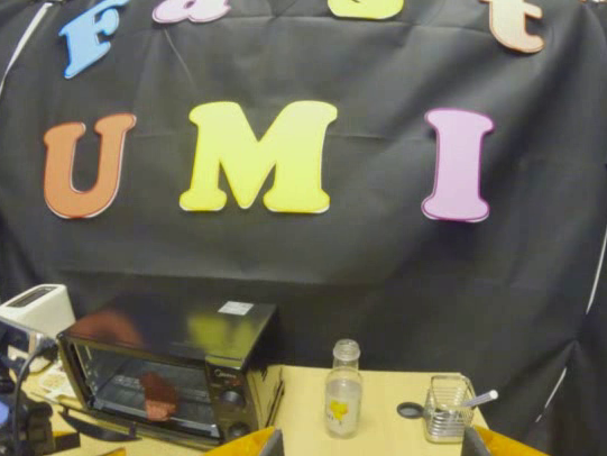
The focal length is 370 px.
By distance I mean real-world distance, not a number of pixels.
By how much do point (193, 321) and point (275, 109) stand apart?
22.51 inches

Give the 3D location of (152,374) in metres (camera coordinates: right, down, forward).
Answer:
(-0.276, 0.268, 0.539)

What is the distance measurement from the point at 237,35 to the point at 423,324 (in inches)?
38.31

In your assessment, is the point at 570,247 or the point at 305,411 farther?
the point at 570,247

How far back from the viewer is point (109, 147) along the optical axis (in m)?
0.85

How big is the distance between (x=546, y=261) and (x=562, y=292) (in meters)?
0.11

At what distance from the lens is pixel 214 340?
481mm

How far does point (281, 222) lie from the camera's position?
83.8 centimetres

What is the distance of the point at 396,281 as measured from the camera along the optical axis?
80.8 centimetres

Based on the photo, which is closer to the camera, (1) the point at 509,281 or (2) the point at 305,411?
(2) the point at 305,411

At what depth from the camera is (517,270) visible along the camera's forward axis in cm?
76.2

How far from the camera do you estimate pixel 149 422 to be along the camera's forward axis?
46.6 centimetres

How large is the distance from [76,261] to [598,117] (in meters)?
1.50

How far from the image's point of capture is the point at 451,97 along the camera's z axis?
76.9cm

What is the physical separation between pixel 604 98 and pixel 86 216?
1.45 meters

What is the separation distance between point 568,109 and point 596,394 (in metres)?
0.85

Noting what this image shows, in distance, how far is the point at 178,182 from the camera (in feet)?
2.74

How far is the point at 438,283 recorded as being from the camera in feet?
2.61

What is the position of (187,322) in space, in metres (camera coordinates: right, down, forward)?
(-0.194, 0.165, 0.549)

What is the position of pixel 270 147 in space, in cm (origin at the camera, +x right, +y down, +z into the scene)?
(-8.1, -21.6, 83.0)

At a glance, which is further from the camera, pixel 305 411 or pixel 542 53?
pixel 542 53
